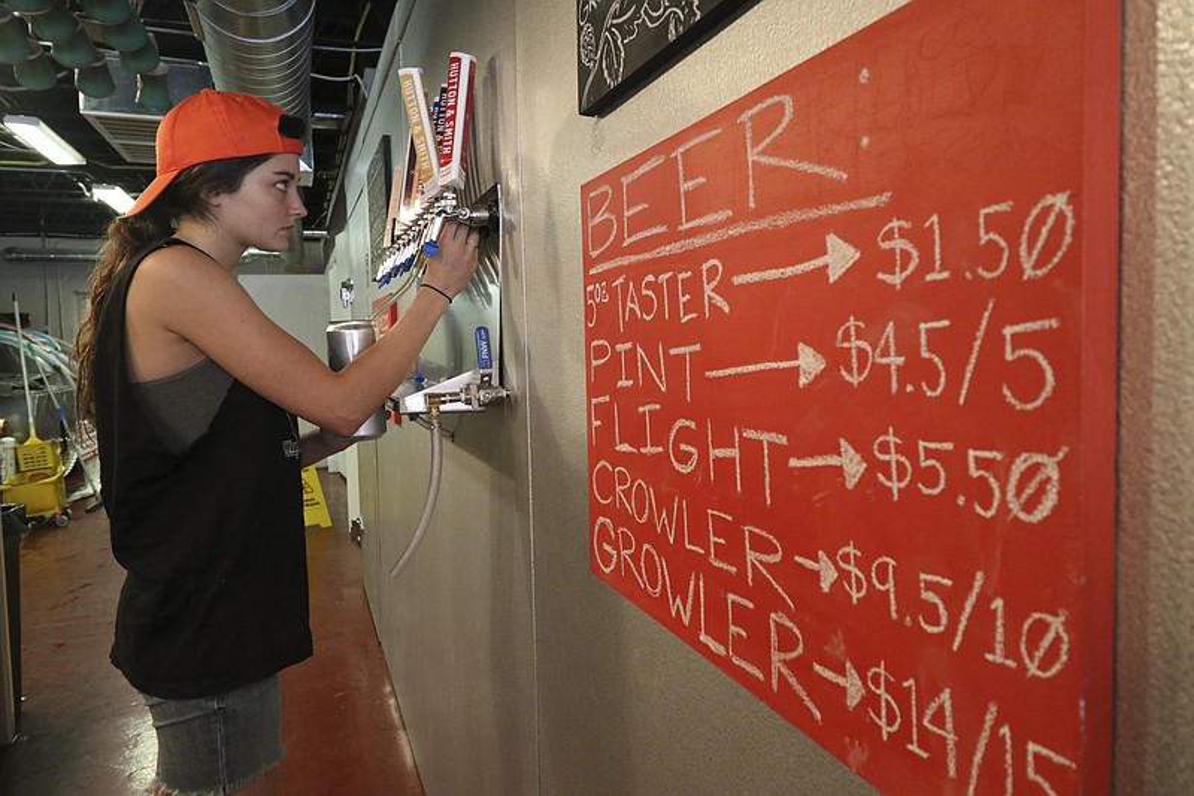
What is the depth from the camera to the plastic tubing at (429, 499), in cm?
162.3
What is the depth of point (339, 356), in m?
1.831
